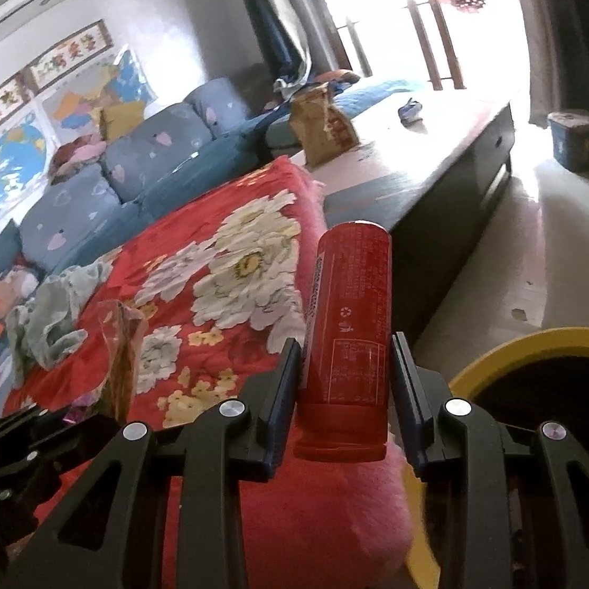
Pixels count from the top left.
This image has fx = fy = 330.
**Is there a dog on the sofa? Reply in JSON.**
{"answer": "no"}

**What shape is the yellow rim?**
The yellow rim is round.

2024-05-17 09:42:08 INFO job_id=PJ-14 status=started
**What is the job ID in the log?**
The job ID is PJ-14.

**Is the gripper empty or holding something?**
holding something

**How much distance separates the camera from the red can located at (348, 342) (inches)? Use a full sentence.**
Relative to the camera, the red can located at (348, 342) sits at a depth of 4.2 in.

**What gripper opening do I need for the red can located at (348, 342) (inches)? Use a full sentence.**
The span of the red can located at (348, 342) from edge to edge is 1.1 in.

